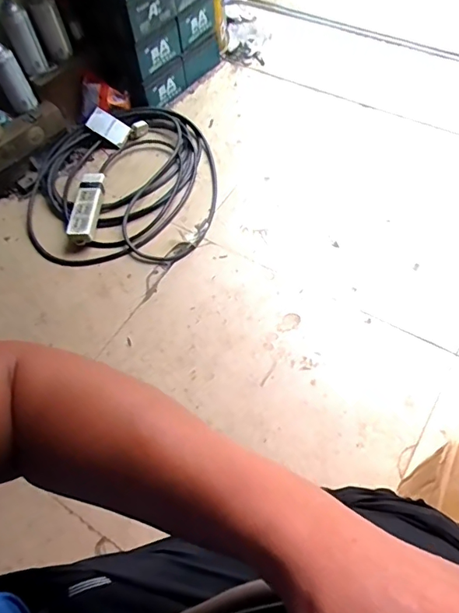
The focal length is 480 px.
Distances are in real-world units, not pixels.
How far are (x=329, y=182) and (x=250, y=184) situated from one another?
0.206 metres

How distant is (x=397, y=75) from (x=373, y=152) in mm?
374

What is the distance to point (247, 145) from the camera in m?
1.341

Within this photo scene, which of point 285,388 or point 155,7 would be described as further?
point 155,7

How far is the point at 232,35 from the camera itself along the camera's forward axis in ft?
5.455

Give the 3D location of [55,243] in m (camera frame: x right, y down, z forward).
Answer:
(-0.403, -0.147, 1.121)

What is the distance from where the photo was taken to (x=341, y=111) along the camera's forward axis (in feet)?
4.494

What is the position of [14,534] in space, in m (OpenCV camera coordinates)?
(-0.370, 0.392, 0.833)

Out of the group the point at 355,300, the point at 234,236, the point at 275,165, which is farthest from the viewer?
the point at 275,165

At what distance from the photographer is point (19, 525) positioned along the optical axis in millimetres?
840

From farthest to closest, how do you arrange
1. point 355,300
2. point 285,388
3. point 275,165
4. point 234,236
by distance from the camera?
point 275,165
point 234,236
point 355,300
point 285,388

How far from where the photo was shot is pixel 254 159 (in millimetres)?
1285

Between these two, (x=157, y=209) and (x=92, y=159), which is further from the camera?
(x=92, y=159)

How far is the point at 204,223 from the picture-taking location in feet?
3.729

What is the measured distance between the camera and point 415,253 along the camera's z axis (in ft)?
3.460

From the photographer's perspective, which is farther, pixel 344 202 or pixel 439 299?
pixel 344 202

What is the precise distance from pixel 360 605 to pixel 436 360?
2.677ft

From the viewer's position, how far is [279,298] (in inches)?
39.89

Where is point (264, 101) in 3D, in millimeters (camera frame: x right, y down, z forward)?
(103, -613, 1446)

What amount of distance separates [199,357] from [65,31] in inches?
47.33

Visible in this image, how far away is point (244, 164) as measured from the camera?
4.165ft

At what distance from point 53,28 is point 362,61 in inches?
37.50

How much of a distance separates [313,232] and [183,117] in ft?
1.887
